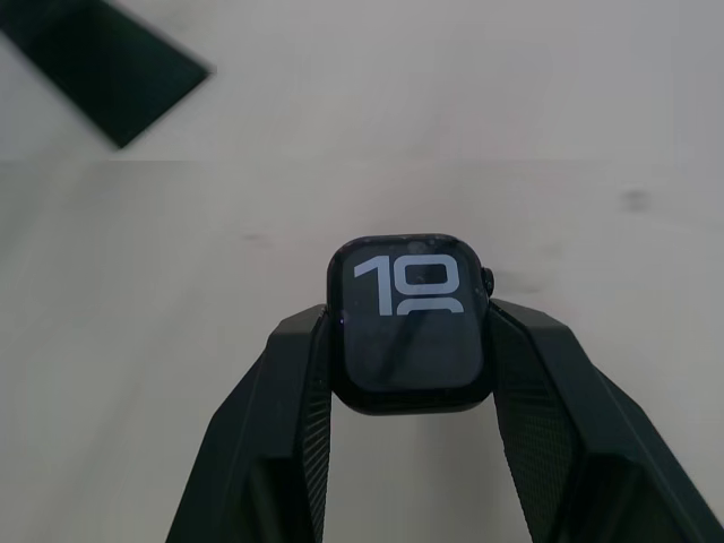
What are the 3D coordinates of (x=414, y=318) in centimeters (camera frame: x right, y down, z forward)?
(1.1, 1.0, 9.0)

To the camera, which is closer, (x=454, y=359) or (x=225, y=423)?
(x=225, y=423)

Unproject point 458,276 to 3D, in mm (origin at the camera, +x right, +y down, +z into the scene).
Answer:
(21, 1, 96)

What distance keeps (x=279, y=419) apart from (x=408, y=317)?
0.121 feet

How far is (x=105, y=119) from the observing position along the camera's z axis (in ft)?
0.697

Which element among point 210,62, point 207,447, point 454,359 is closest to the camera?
point 207,447

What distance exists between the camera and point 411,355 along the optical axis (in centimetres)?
8.6

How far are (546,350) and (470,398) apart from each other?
20 mm

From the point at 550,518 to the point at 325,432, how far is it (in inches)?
1.48

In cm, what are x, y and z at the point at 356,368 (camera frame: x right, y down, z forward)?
(-0.1, 1.9, 8.6)

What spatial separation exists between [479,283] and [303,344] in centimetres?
4.1

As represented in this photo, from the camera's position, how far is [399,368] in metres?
0.086

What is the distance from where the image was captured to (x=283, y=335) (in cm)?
8.1

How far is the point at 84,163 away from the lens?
20.6 cm

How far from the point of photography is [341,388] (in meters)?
0.087

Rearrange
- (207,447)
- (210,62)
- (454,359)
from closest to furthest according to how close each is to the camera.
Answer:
(207,447)
(454,359)
(210,62)

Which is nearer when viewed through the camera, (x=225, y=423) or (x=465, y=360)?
(x=225, y=423)

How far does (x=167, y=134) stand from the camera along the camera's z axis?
205mm

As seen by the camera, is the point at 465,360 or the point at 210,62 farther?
the point at 210,62

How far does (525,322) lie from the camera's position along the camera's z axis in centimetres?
8.1

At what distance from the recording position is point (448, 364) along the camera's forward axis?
3.38 inches

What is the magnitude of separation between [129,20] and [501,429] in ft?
0.879
